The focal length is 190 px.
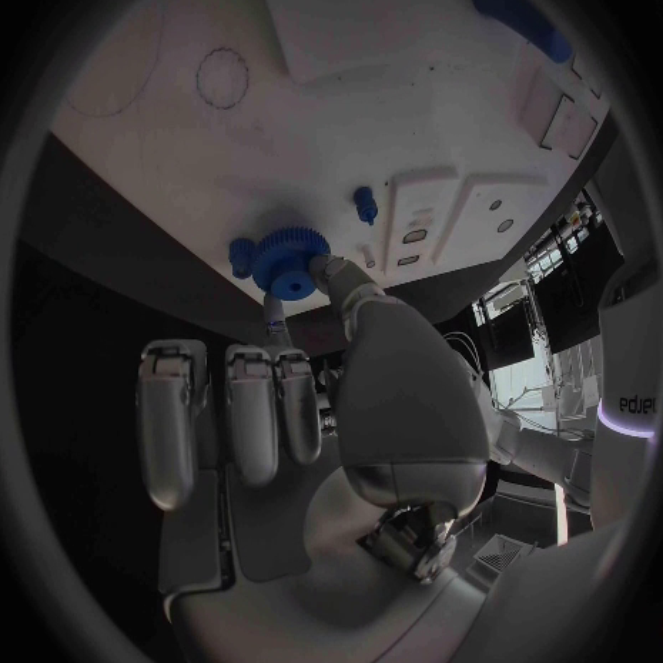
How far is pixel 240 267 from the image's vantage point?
0.128 metres

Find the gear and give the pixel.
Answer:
[285, 255]

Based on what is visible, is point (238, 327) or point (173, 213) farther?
point (238, 327)

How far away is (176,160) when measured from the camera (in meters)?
0.063

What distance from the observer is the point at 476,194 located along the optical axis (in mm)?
114

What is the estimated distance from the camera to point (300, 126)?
0.072 metres

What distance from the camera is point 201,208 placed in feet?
0.312

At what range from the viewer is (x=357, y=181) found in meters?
0.110

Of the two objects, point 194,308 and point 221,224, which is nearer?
point 221,224

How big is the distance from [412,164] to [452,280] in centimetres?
25.4

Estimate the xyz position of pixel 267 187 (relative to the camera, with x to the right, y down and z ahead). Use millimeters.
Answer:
(-38, -70, 99)

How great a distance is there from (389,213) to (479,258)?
7.76 inches

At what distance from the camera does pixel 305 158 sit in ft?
0.294

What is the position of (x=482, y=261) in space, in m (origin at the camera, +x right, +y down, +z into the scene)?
(0.237, -0.086, 0.238)

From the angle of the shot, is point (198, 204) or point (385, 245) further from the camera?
point (385, 245)

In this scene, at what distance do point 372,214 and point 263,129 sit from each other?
0.079 m

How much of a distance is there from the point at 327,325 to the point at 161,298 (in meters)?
0.291

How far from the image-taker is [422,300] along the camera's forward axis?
36.2 cm
